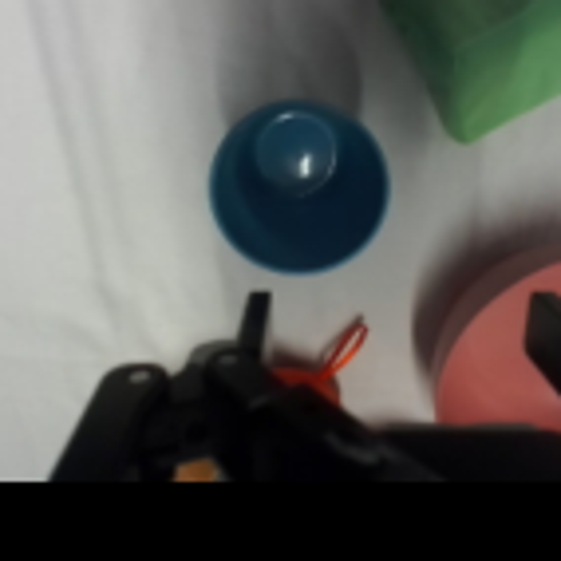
range the point at (167, 321) to the point at (290, 144) (centimetres) ... 14.5
the point at (483, 282) distance from lens (centimetres) ... 27.4
depth reading for the point at (88, 270) (centimetres) ... 31.7
Distance (the point at (120, 203), the point at (88, 270)) (centimetres) ... 5.2
